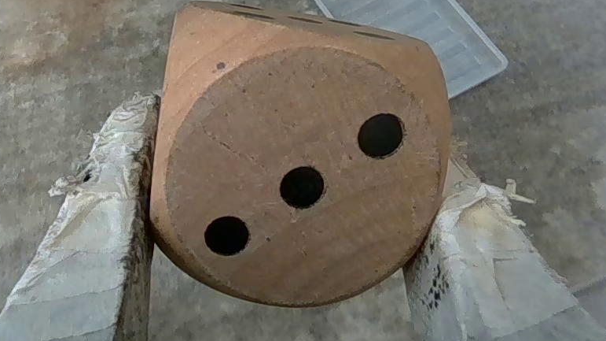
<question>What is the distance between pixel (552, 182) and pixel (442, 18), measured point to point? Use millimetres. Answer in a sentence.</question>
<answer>My estimate is 285 mm.</answer>
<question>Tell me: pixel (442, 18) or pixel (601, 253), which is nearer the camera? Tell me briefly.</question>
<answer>Closer: pixel (601, 253)</answer>
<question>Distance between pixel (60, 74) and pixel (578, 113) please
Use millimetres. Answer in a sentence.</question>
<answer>My estimate is 770 mm.</answer>
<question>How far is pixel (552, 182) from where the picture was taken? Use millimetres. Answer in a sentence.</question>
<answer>The camera is 715 mm from pixel (552, 182).</answer>
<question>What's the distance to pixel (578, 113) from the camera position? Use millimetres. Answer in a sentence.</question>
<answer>I'd say 749 mm.</answer>
